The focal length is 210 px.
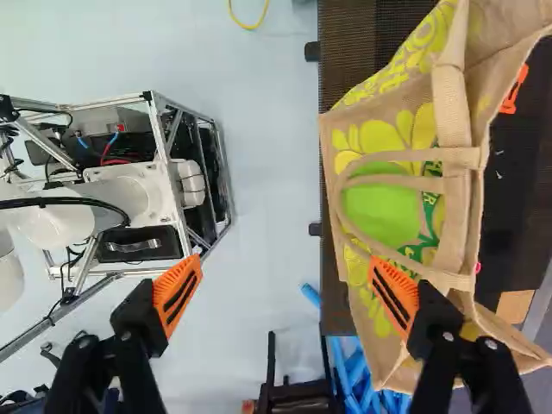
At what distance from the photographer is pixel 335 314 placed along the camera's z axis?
0.588 meters

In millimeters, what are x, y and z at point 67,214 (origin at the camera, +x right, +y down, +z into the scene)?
(-410, -3, 380)

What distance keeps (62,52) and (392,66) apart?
1513mm

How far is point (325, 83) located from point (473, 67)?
0.259 m

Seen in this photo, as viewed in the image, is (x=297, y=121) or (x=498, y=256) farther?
(x=297, y=121)

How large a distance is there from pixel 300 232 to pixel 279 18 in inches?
38.82

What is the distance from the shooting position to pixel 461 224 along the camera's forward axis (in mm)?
233

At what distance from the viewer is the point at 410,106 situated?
0.917 feet

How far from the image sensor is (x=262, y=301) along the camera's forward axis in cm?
129.2

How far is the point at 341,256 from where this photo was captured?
1.604 ft

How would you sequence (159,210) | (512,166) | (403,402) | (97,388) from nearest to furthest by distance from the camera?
(97,388), (512,166), (159,210), (403,402)

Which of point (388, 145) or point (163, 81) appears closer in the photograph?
point (388, 145)

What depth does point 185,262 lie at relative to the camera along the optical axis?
0.159 m

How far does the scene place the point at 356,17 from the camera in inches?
15.69

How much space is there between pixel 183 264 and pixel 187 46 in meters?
1.165

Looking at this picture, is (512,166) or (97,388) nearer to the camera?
(97,388)

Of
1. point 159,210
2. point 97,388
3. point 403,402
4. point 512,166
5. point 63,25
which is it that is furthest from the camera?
point 403,402

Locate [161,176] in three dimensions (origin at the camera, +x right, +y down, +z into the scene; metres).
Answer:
(-0.346, -0.111, 0.577)

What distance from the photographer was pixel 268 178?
3.499 ft

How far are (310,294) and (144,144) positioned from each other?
3.512 ft

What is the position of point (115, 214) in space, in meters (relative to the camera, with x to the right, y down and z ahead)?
(-0.407, -0.004, 0.489)

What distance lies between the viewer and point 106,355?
0.332 feet

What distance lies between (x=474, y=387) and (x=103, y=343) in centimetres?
19.0
